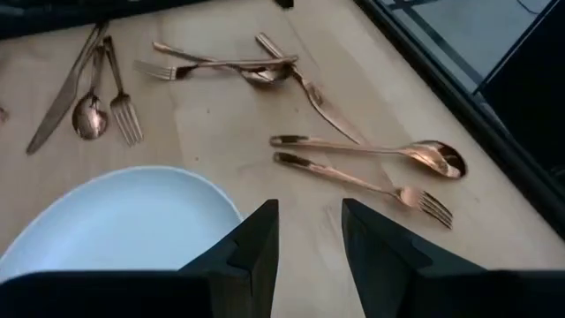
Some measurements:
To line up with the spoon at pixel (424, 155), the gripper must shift right.
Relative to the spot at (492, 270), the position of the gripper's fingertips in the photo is higher.
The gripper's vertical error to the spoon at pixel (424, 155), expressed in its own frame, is 0.041 m down.
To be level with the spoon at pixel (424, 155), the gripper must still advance 0.177 m.
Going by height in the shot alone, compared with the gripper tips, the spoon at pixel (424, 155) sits higher.
